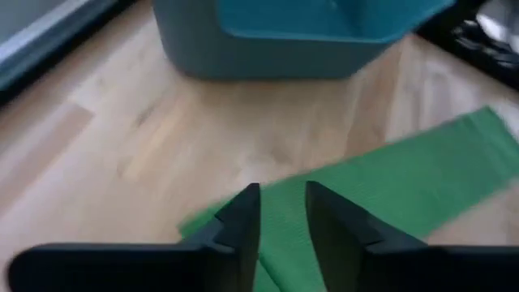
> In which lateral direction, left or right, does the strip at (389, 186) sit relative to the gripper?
right
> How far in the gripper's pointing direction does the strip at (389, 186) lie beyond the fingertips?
roughly 15 cm
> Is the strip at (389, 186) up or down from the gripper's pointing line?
down
